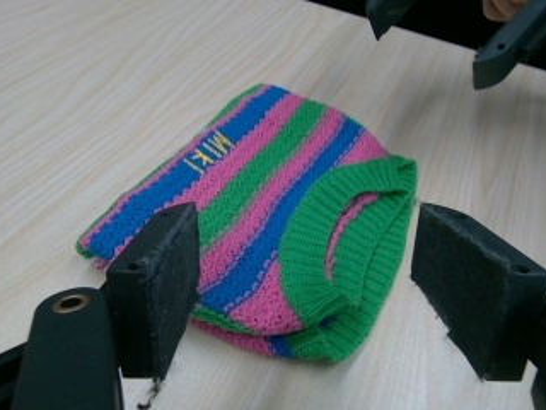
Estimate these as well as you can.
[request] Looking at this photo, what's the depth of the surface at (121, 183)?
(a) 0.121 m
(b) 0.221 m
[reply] (b) 0.221 m
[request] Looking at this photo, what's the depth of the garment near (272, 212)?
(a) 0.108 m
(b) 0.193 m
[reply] (b) 0.193 m
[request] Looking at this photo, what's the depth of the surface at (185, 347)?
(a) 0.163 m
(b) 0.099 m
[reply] (a) 0.163 m
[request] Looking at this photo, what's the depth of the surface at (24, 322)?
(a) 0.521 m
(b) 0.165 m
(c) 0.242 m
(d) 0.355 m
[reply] (b) 0.165 m
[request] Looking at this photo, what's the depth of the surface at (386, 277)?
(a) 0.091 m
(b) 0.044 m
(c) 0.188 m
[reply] (c) 0.188 m
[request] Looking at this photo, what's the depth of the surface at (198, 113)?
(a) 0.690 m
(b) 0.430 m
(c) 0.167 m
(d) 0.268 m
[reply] (d) 0.268 m
